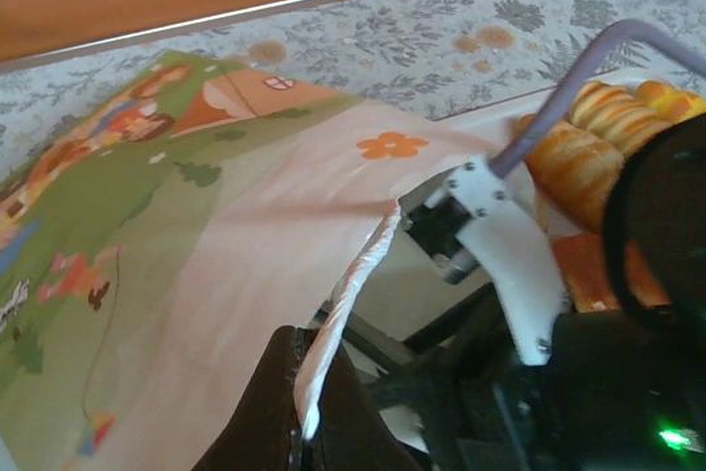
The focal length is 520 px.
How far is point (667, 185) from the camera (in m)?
0.12
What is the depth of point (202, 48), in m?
0.56
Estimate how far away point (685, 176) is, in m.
0.12
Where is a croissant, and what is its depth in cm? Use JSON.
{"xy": [573, 165], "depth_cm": 42.3}
